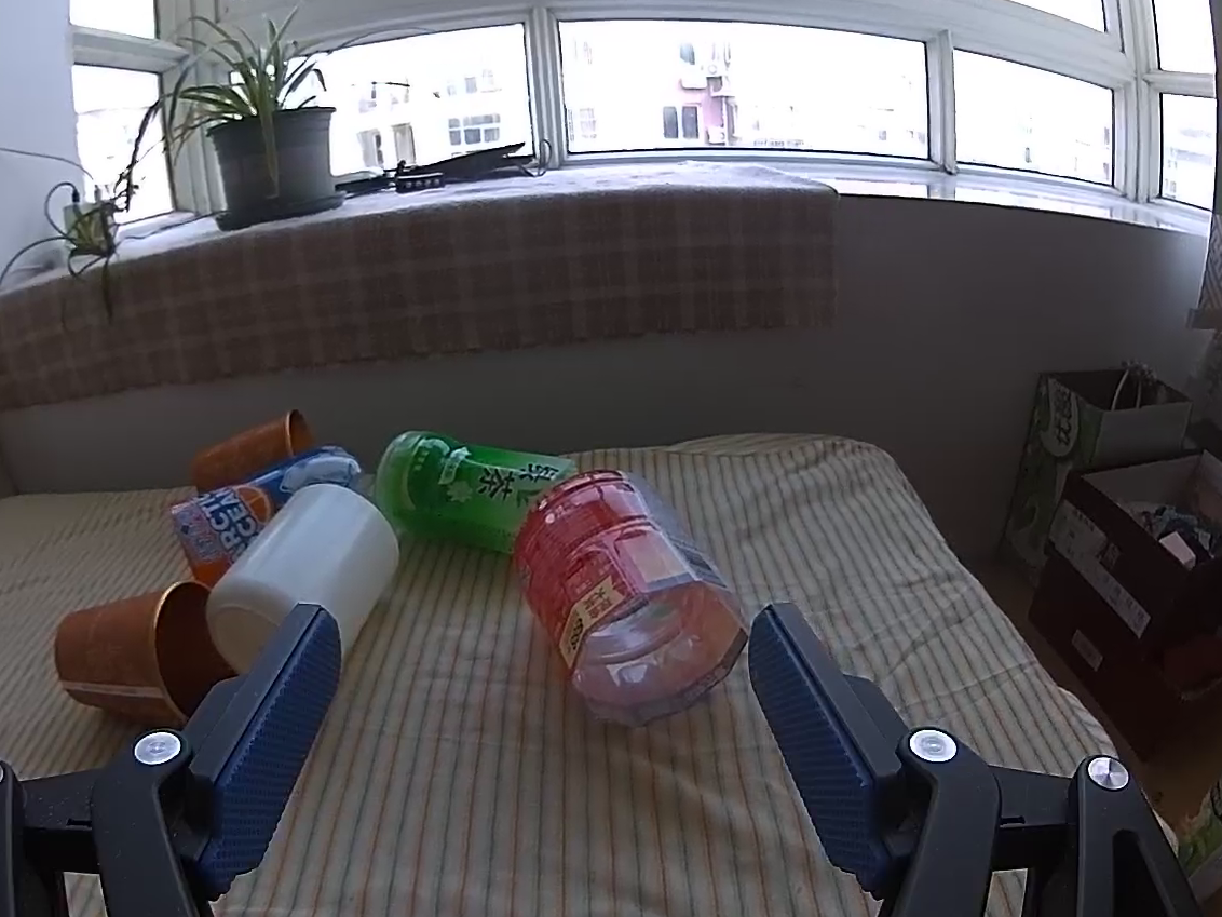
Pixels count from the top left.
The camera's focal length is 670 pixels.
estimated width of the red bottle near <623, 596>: 7 cm
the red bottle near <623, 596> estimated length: 12 cm
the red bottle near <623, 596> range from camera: 24 cm
